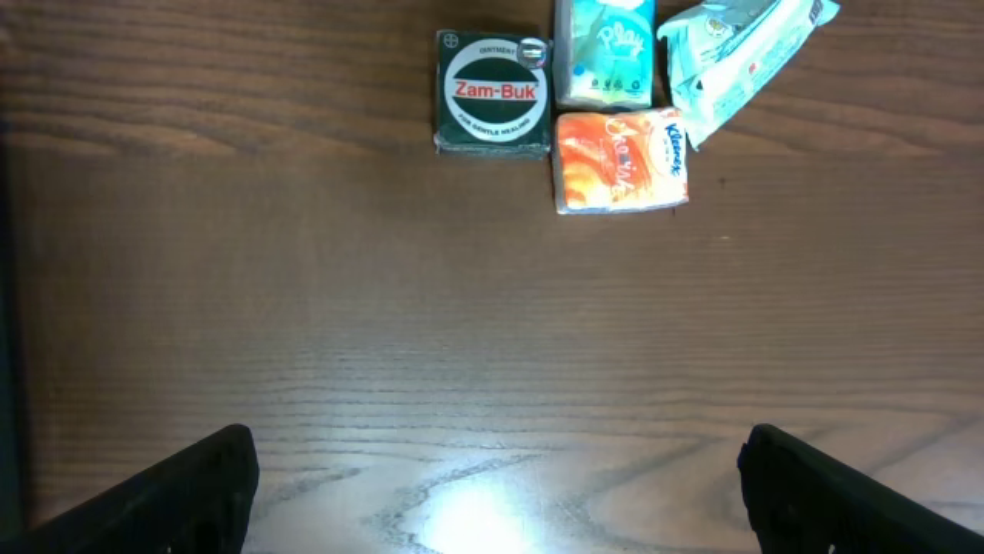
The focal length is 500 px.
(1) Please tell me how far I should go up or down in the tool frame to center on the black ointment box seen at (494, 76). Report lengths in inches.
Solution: 2.0 in up
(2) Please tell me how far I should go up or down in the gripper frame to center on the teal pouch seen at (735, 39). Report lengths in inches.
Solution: 2.8 in up
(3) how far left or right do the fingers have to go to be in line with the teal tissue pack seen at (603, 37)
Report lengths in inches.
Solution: 2.3 in right
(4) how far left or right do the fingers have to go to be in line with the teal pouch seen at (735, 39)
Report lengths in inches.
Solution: 5.1 in right
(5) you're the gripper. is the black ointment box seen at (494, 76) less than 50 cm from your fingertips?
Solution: yep
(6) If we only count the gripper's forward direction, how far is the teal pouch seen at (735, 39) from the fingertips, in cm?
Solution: ~22.5 cm
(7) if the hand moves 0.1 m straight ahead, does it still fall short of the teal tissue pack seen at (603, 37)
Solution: yep
